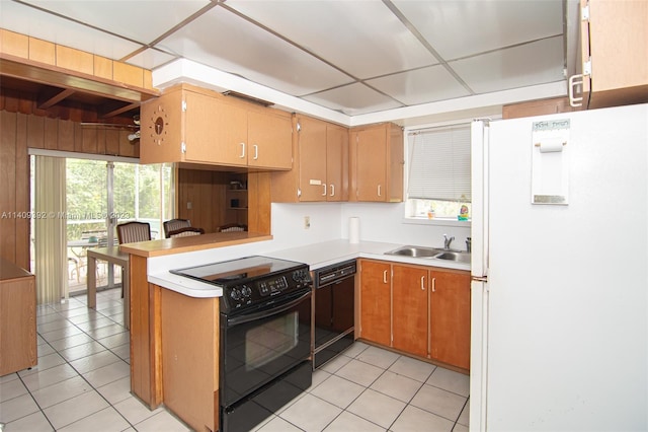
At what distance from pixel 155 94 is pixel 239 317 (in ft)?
5.28

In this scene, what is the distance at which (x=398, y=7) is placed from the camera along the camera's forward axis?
5.38 ft

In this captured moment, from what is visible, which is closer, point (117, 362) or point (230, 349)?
point (230, 349)

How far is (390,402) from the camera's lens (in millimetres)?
2373

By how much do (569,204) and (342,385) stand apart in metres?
1.95

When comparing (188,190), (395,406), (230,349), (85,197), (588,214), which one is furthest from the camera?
(188,190)

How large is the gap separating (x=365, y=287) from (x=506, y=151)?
6.42 ft

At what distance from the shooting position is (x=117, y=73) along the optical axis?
7.30ft

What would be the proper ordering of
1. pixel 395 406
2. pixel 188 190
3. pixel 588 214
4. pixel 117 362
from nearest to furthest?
1. pixel 588 214
2. pixel 395 406
3. pixel 117 362
4. pixel 188 190

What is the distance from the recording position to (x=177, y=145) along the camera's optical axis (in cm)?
222

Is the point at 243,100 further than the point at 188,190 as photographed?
No

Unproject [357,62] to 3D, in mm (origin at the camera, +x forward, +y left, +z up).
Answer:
(2275, -224, 1015)

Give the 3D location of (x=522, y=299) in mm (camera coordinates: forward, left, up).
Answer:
(1559, -901, -378)

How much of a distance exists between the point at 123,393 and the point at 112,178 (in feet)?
11.7

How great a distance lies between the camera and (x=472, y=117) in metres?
3.25

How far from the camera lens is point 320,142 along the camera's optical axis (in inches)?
130

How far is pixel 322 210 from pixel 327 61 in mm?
1819

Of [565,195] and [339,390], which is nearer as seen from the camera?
[565,195]

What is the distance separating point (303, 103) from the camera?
306 centimetres

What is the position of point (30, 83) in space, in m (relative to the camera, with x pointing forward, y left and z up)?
(3.08, 2.62, 1.18)

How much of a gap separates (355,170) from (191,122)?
189 cm

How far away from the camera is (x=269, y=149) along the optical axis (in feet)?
9.18

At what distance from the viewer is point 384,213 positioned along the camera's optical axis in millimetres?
3859
